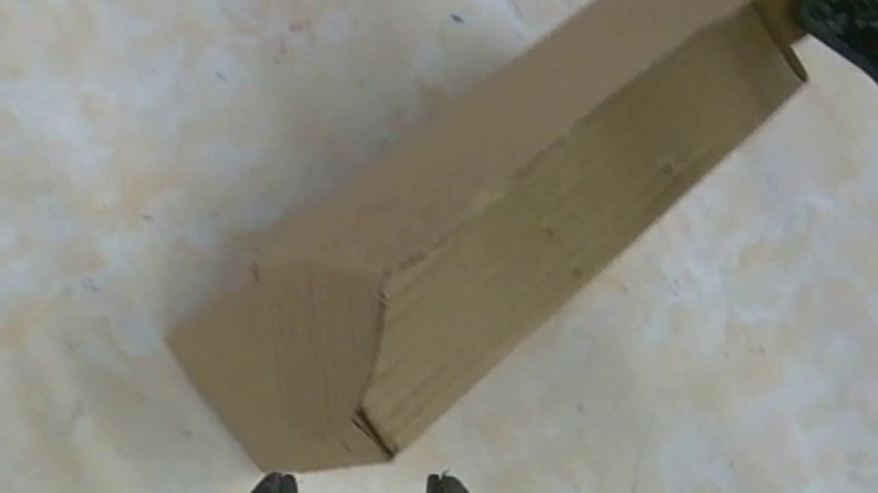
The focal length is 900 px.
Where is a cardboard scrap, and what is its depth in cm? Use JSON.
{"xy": [408, 277], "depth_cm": 16.6}
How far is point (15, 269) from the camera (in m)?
0.27
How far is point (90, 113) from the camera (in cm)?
27.9
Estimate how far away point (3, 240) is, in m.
0.27
